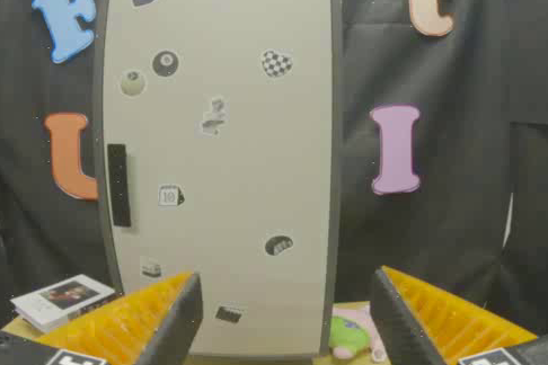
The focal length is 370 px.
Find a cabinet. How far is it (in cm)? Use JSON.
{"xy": [219, 158], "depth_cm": 56.1}
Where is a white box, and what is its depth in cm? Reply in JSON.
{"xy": [63, 301], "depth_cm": 72.3}
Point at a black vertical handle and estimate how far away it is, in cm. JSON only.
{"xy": [118, 185], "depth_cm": 55.1}
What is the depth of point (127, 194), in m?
0.553
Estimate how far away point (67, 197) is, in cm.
101.9
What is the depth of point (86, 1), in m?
1.091
